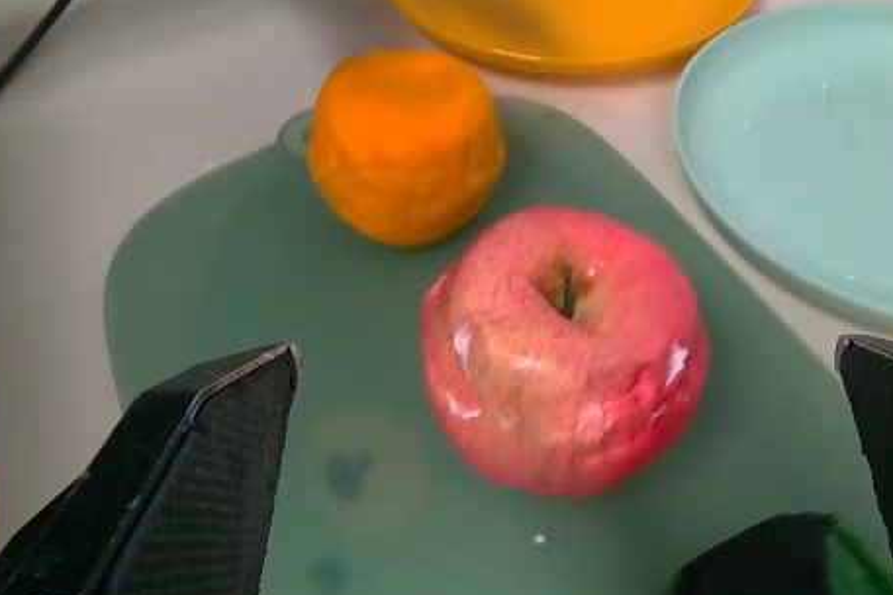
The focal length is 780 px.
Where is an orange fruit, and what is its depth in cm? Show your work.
Location: (406, 145)
Edge pixels: (310, 148), (504, 148)
Size in the image = 504 − 310 = 194 px
Actual size ≈ 6.9 cm
Distance from the camera = focal length × actual size ÷ size in the image = 780 × 6.9 ÷ 194 = 27.7 cm
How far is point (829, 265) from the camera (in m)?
0.29
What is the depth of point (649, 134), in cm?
34.3
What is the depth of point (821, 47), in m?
0.38
